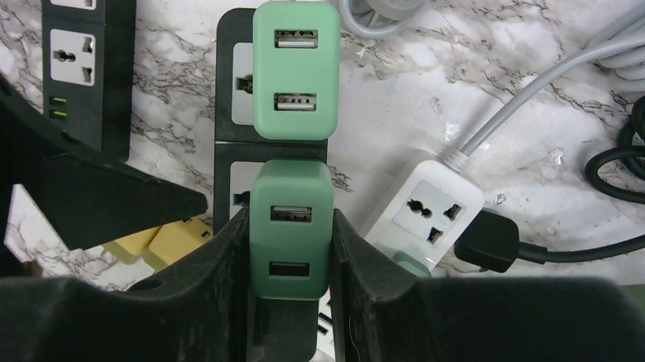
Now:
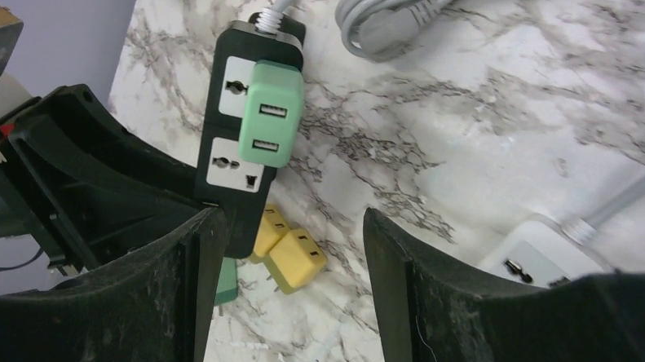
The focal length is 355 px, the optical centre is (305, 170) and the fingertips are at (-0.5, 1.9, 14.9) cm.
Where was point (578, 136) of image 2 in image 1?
[447, 75]
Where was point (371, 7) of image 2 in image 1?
out of view
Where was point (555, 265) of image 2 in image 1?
[448, 195]
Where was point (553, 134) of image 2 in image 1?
[427, 74]
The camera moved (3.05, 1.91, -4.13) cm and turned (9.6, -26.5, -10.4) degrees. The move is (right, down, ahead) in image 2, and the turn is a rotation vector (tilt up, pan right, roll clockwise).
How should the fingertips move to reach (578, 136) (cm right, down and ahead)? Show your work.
Match in image 1: (447, 75)
Lens distortion: small
Corrected for the turn = (447, 75) rotated by (-9.6, 26.5, 10.4) degrees = (711, 168)
Shift in x = 711 - 578 = 133 px
Pixels from centre = 711 - 305 = 406 px
Depth = (focal length × move right - pixels from centre × move ahead) / shift = (355 × 3.05 - 406 × (-4.13)) / 133 = (1082.75 - (-1676.78)) / 133 = 2759.53 / 133 = 20.7 cm
Right of the camera ≈ 16.2 cm
Down from the camera ≈ -2.0 cm
Offset = (right, down, depth) - fingertips = (16.2, -2.0, 20.7) - (-0.5, 1.9, 14.9) = (16.7, -3.9, 5.8) cm
Between the fingers? no
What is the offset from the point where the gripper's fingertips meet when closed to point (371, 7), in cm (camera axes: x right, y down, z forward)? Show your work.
Match in image 1: out of view, so can't triangulate
Depth by eye ≈ 25.0 cm
Right of the camera = (x - centre x) × depth / focal length = (371 - 305) × 25.0 / 355 = 4.6 cm
Down from the camera = (y - centre y) × depth / focal length = (7 - 170) × 25.0 / 355 = -11.5 cm
Offset = (right, down, depth) - fingertips = (4.6, -11.5, 25.0) - (-0.5, 1.9, 14.9) = (5.1, -13.4, 10.1) cm
Between the fingers? no
